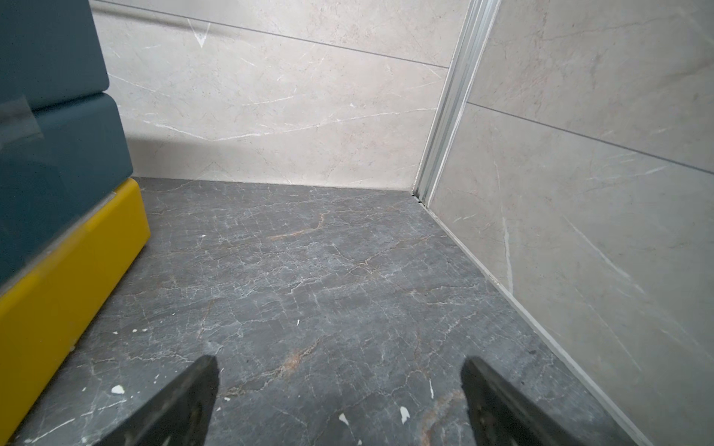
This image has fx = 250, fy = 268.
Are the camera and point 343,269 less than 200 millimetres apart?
No

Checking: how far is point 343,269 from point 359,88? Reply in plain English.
The actual distance between point 343,269 and point 359,88 is close to 318 millimetres.

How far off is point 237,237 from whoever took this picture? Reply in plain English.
From the viewpoint of this photo, point 237,237 is 325 millimetres away.

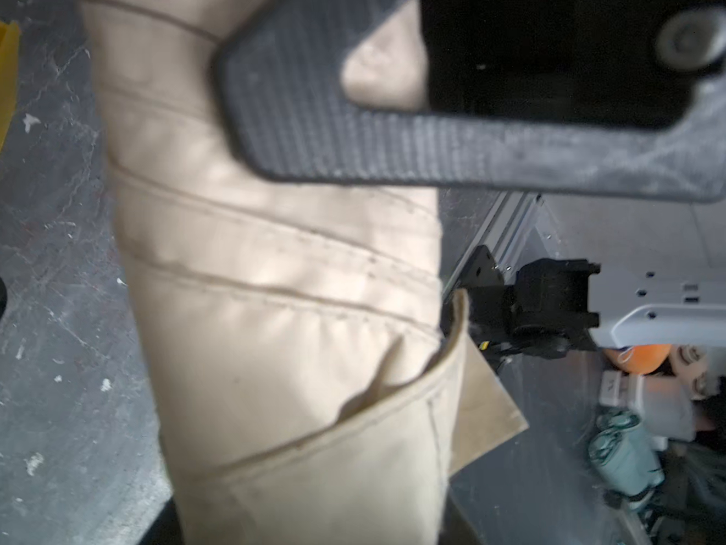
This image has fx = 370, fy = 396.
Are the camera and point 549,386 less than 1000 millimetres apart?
Yes

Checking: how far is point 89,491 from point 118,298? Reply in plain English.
The actual distance between point 89,491 and point 118,298 is close to 115 millimetres.

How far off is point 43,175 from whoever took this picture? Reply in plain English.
From the viewpoint of this photo, point 43,175 is 210 millimetres away.

